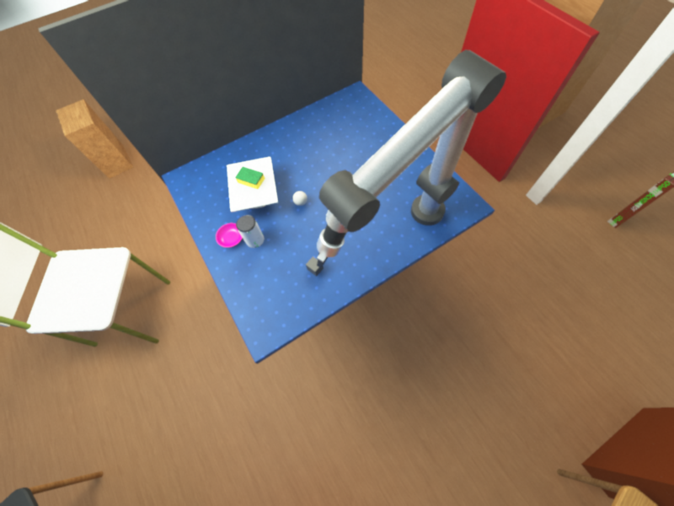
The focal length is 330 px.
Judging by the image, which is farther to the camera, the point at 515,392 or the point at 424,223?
the point at 515,392

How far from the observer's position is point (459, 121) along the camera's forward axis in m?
0.793

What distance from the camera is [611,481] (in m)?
1.479

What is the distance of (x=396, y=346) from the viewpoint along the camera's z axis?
6.289 ft

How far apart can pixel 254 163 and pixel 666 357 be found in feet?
7.888

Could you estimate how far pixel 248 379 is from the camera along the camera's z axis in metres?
1.875

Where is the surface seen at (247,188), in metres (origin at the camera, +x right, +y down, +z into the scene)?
(-0.327, -0.235, 1.199)

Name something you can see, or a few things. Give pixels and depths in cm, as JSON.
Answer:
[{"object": "sponge", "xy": [249, 177], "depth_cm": 117.7}, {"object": "bowl", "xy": [228, 235], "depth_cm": 120.6}, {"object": "can", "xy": [249, 231], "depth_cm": 108.0}]

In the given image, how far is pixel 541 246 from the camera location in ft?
7.054

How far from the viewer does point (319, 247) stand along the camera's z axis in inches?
32.80

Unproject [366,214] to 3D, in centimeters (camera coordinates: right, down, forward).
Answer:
(6.1, -8.0, 69.0)

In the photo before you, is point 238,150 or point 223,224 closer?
point 223,224

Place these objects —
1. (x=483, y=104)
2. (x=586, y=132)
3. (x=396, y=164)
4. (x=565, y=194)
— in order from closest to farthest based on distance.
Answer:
(x=396, y=164), (x=483, y=104), (x=586, y=132), (x=565, y=194)

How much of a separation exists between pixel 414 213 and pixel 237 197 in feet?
2.104

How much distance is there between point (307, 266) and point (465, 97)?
0.658 metres

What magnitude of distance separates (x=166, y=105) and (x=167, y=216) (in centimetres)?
142.1

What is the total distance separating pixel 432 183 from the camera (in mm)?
1024

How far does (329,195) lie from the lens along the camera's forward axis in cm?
68.2
